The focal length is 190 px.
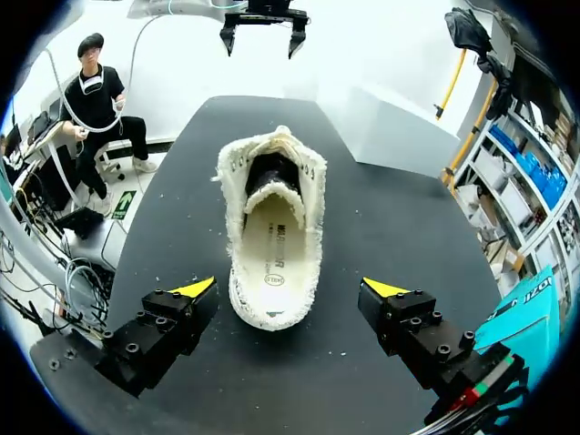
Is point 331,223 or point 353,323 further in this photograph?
point 331,223

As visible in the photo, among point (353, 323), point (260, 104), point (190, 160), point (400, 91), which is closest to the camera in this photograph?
point (353, 323)

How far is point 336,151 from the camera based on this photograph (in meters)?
0.376

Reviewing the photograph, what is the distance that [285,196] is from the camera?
0.163 metres

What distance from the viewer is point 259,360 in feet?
0.437

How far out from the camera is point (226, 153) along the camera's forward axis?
0.144m

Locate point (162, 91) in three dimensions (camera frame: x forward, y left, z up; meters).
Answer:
(1.096, 1.083, 1.063)

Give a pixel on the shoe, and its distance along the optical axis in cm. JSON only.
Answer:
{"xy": [272, 227], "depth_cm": 19.9}

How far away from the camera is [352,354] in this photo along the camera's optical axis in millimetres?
146

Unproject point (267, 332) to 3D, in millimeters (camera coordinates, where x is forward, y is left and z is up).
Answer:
(152, 21, -105)

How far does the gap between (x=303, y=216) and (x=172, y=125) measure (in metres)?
1.835

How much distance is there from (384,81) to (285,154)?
5.261 feet

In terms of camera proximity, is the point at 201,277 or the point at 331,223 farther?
the point at 331,223

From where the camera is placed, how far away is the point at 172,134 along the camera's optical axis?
145.8 cm

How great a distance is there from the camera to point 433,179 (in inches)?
16.09

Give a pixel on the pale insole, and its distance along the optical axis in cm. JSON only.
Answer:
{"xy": [272, 258], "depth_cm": 17.8}

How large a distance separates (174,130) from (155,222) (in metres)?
1.735

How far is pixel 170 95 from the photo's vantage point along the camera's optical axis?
114.5 centimetres
